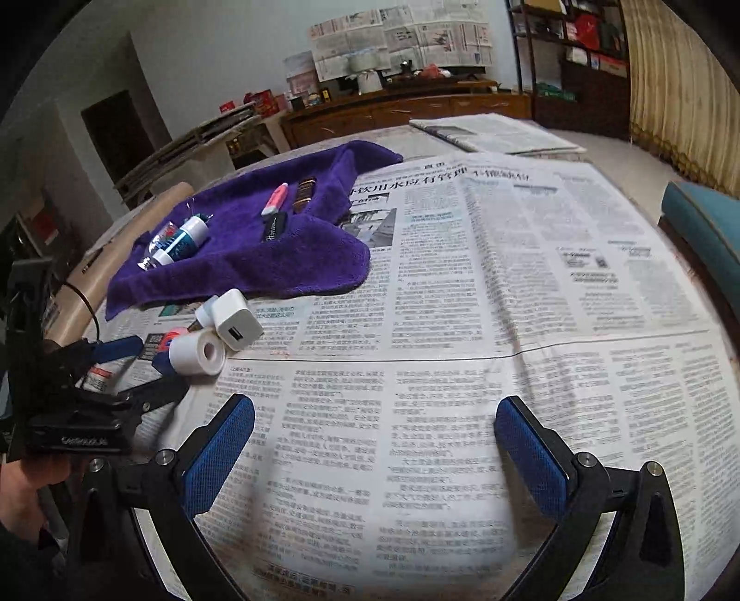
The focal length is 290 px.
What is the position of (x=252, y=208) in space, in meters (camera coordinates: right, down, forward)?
(-0.156, -0.135, 0.318)

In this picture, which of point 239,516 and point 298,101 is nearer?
point 239,516

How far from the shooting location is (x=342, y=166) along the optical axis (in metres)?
0.260

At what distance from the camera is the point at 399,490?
0.102 meters

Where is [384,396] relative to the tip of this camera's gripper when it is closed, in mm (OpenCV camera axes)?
(3, 2, 3)

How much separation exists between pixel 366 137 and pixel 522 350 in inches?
18.93

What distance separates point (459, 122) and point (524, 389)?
0.505 m

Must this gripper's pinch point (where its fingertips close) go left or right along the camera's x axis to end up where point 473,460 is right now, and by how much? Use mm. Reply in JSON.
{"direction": "right", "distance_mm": 40}

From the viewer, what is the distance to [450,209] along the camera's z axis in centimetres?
22.0

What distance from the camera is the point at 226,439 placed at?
82 mm

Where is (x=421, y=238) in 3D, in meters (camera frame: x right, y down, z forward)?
(0.034, -0.058, 0.205)

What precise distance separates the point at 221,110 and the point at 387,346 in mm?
2771

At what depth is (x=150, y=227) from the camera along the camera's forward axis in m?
0.439

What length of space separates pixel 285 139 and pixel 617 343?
2.295 meters

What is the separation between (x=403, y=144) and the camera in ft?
1.223

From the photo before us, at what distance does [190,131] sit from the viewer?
929 millimetres

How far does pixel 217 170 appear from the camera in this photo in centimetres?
132.2

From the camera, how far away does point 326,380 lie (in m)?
0.145

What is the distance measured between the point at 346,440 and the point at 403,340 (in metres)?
0.060

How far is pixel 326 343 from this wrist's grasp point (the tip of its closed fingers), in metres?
0.047

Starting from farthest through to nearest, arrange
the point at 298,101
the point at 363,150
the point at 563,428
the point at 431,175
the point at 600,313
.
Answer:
1. the point at 298,101
2. the point at 363,150
3. the point at 431,175
4. the point at 600,313
5. the point at 563,428

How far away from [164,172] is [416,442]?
1741 mm

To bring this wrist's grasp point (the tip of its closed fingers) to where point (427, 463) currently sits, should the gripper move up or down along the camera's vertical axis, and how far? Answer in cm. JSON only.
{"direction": "down", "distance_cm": 2.5}

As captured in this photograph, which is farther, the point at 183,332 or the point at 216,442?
the point at 183,332

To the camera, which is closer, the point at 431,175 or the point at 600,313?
the point at 600,313

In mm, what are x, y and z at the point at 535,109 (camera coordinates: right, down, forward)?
(1162, -1503, 1418)

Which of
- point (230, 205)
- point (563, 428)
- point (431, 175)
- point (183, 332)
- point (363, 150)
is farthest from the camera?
point (230, 205)
